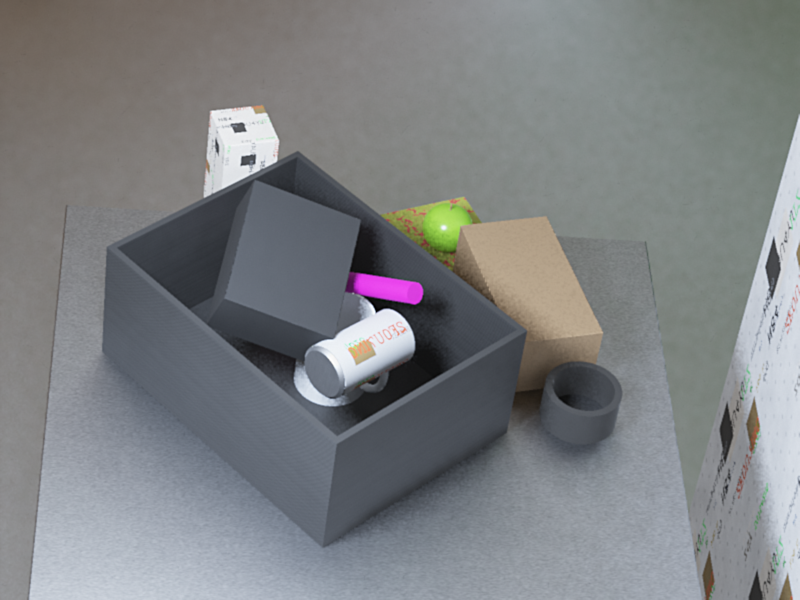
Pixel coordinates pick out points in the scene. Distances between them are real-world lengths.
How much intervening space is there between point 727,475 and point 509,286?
0.556 meters

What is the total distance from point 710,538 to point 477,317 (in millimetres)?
753

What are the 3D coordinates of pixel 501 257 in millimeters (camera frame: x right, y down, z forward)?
(126, -53, 3166)

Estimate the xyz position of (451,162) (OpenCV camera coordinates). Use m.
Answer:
(0.094, -0.250, 4.640)

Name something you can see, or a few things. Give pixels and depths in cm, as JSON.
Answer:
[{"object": "can", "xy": [360, 354], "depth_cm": 290.5}, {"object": "box", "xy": [531, 292], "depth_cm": 312.5}]

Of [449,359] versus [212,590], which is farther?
[449,359]

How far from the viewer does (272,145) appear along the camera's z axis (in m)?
3.106

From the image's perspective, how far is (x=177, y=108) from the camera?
4.666 m

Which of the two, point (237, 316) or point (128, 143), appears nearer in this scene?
point (237, 316)

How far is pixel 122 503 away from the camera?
291.2 centimetres

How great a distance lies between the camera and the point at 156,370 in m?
3.009

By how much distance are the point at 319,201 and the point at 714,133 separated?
180.1 centimetres

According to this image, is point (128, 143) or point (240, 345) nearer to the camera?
point (240, 345)

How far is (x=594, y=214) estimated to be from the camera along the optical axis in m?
4.577

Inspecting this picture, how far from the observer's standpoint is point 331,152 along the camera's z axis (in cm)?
462.3

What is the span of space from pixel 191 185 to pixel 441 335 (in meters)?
1.526

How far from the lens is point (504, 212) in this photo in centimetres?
455.3

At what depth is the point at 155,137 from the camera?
4.598 metres
